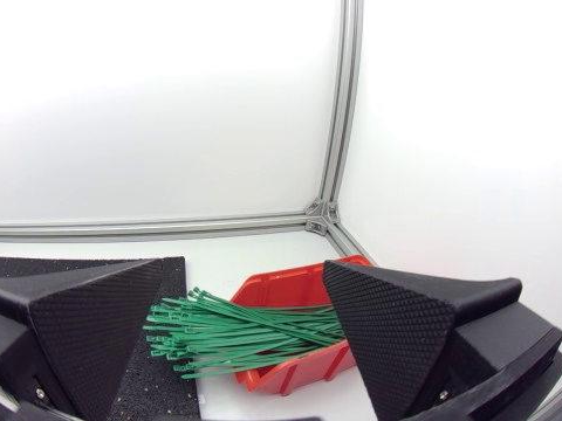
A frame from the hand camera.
A string stretched from the surface at column 103, row 229 to the surface at column 297, row 170 would measure 0.502 m.
The actual distance between the surface at column 363, row 129 and the surface at column 321, row 198 is close to 0.221 m.
Out of the surface at column 297, row 170 and the surface at column 213, row 101, the one further from the camera is the surface at column 297, row 170.
The direct distance between the surface at column 213, row 101 and the surface at column 330, row 15 works out to 0.345 m.
The surface at column 103, row 229 sits 0.526 m from the camera.
From the viewpoint of this photo, the surface at column 36, row 236 is 0.465 m away.
